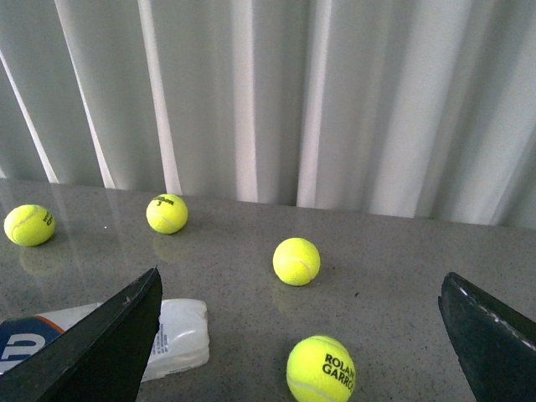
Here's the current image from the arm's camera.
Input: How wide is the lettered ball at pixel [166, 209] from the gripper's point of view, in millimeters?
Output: 67 mm
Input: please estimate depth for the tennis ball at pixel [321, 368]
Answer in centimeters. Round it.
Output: 30 cm
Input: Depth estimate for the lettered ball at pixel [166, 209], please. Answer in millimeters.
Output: 554 mm
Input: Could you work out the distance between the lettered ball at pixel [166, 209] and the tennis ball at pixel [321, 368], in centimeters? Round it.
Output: 36 cm
